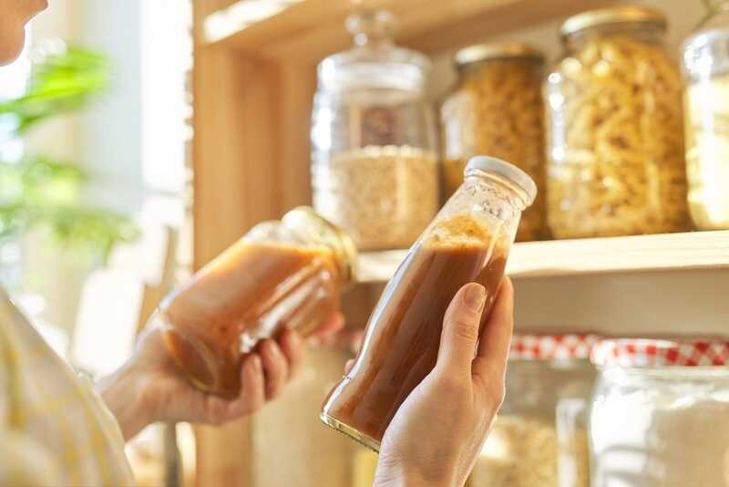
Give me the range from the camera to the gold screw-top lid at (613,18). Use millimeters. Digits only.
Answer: 1029
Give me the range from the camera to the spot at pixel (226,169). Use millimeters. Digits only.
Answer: 1292
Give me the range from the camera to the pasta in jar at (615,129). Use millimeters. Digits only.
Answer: 1014
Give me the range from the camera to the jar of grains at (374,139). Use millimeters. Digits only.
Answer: 1179
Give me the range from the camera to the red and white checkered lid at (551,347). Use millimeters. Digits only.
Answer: 1077
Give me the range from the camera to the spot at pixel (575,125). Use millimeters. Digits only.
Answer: 1041
